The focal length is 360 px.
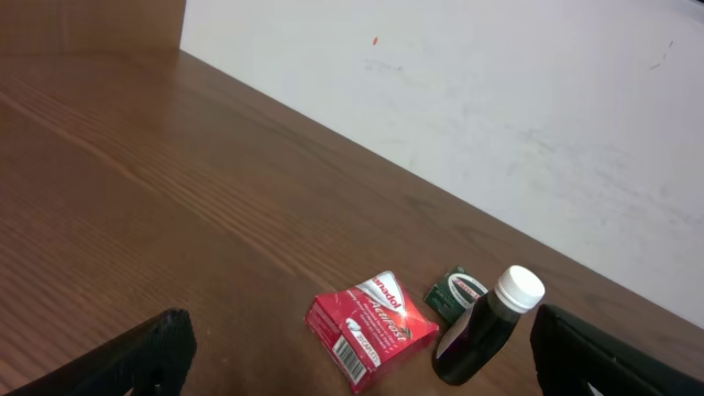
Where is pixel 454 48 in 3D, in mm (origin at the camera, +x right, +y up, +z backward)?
(150, 225, -532)

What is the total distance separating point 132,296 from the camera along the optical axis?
0.257 meters

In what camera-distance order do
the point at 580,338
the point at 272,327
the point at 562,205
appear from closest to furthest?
the point at 580,338 < the point at 272,327 < the point at 562,205

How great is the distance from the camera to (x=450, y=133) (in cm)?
58.3

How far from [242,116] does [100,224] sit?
1.033 ft

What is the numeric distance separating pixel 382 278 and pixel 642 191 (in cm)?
44.9

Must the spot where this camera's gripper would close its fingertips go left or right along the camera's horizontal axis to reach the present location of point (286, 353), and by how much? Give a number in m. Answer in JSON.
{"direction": "left", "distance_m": 0.050}

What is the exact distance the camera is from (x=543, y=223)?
0.585 metres

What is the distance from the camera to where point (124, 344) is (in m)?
0.070

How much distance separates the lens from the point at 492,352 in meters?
0.276

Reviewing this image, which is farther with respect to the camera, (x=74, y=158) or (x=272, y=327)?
(x=74, y=158)

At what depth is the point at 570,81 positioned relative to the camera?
1.622 feet

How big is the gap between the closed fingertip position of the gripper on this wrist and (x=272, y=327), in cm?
20.7

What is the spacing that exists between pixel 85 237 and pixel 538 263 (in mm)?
558

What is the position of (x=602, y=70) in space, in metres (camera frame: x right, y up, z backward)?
(0.333, 0.173, -0.476)

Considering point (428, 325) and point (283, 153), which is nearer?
point (428, 325)

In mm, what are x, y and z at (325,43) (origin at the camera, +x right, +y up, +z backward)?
(-50, 263, -601)

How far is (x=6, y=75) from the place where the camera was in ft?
1.385

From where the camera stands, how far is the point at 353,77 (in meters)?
0.605

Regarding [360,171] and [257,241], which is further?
[360,171]

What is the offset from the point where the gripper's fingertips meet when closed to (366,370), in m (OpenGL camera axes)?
(0.009, -0.085, -0.153)

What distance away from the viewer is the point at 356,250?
1.311 feet

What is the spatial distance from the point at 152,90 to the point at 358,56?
321mm

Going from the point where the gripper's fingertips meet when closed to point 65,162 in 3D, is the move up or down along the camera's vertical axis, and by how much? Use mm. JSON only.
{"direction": "up", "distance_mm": 70}

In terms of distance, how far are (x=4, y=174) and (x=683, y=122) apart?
75.6 cm

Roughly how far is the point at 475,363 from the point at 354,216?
0.741ft

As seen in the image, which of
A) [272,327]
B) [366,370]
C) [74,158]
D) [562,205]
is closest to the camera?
[366,370]
